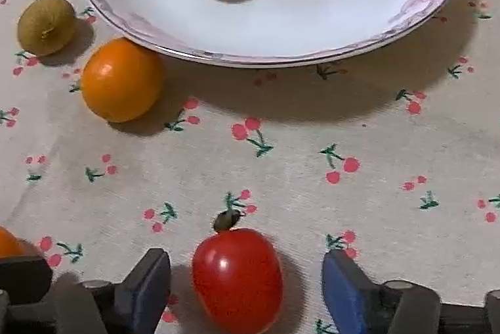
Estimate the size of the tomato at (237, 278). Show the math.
Physical span ≈ 3.1 cm
Edge pixels: (199, 244), (278, 316)
Span in pixels = √((278 − 199)² + (316 − 244)²) = 107 px
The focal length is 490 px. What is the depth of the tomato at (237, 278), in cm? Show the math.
Depth = focal length × physical span / span in pixels = 490 × 3.1 / 107 = 14.2 cm
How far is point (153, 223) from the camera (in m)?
0.188
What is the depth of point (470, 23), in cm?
22.0
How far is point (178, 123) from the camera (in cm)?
20.7
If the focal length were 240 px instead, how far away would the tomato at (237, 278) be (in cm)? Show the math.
Depth = focal length × physical span / span in pixels = 240 × 3.1 / 107 = 7.0 cm
